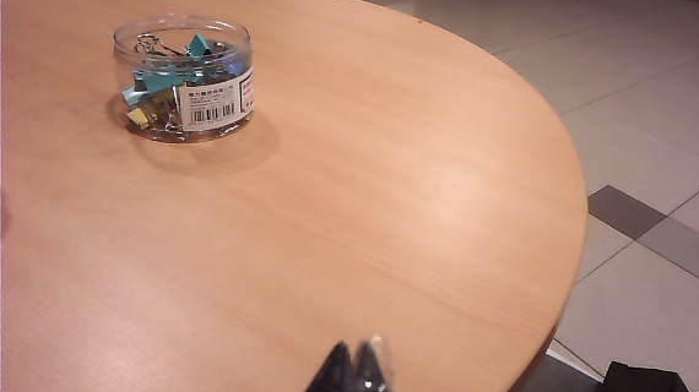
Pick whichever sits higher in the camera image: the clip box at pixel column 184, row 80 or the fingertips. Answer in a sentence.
In the camera image, the clip box at pixel column 184, row 80 appears higher than the fingertips.
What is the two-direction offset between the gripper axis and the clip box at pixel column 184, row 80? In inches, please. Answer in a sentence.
The in-plane displacement from the gripper axis to the clip box at pixel column 184, row 80 amounts to 6.0 in left and 3.7 in down.
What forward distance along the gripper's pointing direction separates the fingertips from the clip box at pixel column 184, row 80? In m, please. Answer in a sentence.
The clip box at pixel column 184, row 80 lies ahead of the gripper tips, along the gripper axis, by 0.301 m.
